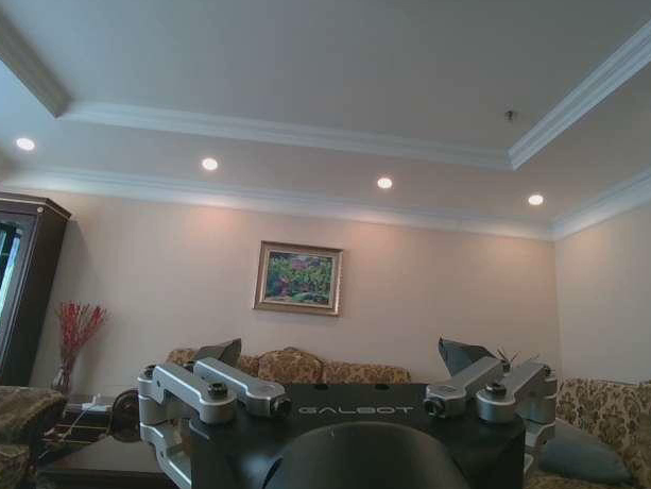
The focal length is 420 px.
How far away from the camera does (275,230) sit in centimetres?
403.1

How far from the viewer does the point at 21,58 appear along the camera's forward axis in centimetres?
253.9

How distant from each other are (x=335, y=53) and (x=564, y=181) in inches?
90.10

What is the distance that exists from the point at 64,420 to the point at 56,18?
2428mm

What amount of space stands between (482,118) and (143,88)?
233.7 centimetres

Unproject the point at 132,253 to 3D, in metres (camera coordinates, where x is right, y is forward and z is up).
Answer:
(-1.790, 3.812, -0.084)

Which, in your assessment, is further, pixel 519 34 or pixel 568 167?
pixel 568 167

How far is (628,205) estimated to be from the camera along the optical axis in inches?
134.19

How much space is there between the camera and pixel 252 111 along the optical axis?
301.1 cm

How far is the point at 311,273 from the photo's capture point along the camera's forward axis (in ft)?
12.932

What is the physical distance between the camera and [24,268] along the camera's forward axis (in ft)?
10.745

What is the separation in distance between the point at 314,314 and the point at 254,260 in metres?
0.758

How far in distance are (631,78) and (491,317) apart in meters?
2.403

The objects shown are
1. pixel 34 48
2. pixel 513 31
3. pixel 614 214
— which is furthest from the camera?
pixel 614 214

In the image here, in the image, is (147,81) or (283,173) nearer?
(147,81)

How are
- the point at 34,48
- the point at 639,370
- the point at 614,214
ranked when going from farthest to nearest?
the point at 614,214, the point at 639,370, the point at 34,48

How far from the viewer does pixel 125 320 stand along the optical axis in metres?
3.643

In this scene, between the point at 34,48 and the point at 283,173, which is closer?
the point at 34,48

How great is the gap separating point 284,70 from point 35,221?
245.3cm

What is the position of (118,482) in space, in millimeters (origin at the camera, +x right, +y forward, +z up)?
(-747, 1459, -857)

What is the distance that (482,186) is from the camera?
367.7 centimetres

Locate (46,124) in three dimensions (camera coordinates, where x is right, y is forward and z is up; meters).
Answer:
(-2.152, 3.162, 0.922)

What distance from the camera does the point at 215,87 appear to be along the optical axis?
2.770m
